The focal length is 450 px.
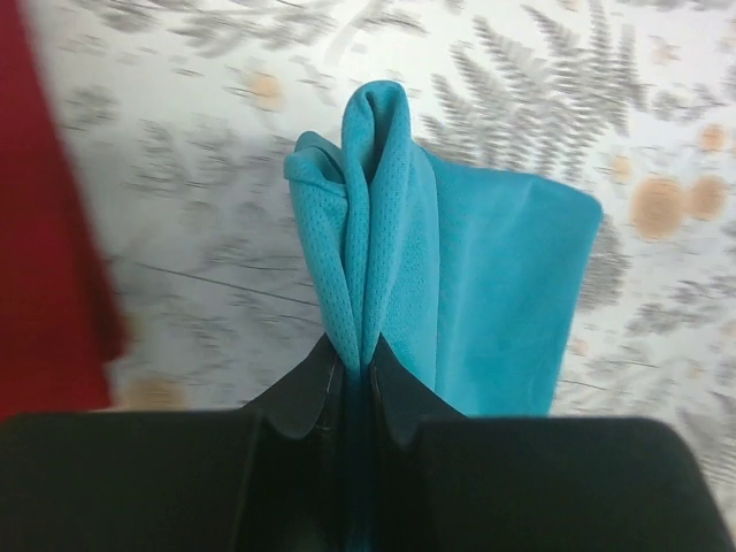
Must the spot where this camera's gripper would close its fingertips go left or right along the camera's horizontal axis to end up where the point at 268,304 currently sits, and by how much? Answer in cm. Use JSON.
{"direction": "left", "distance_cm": 4.4}

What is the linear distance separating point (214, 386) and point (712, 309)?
336mm

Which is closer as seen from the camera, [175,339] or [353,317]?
[353,317]

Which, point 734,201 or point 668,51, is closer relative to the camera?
point 668,51

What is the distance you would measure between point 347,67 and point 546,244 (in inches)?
5.73

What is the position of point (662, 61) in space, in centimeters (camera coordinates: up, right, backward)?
(13.0, 18.2, -26.6)

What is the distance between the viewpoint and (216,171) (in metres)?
0.21

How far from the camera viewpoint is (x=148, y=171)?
0.665 ft

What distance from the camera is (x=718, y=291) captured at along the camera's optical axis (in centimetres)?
31.3

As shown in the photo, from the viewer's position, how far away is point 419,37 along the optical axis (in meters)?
0.22

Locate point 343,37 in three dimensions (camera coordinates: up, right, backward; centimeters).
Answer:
(11.6, -0.8, -21.5)

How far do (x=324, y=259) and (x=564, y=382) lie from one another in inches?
9.52

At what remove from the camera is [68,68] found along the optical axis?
0.614 feet

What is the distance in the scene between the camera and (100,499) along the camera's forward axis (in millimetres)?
30

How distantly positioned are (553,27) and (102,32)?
224mm

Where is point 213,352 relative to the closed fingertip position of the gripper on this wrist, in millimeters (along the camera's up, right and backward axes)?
(-18, -71, -76)

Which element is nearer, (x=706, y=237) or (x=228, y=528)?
(x=228, y=528)

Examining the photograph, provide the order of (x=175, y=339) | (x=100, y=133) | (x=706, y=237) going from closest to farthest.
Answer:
(x=100, y=133), (x=175, y=339), (x=706, y=237)

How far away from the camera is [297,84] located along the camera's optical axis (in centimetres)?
21.3

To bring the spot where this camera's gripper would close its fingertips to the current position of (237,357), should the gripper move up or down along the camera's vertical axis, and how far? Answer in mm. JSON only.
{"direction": "down", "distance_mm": 21}

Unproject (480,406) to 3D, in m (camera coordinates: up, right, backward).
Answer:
(-0.074, 0.071, -0.264)

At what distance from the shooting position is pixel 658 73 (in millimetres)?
267

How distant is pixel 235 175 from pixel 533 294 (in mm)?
176

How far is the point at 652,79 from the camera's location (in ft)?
0.87

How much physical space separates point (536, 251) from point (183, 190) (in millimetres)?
190

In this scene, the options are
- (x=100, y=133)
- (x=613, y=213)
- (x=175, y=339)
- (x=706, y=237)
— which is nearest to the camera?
(x=100, y=133)

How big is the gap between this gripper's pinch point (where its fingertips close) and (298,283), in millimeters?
88
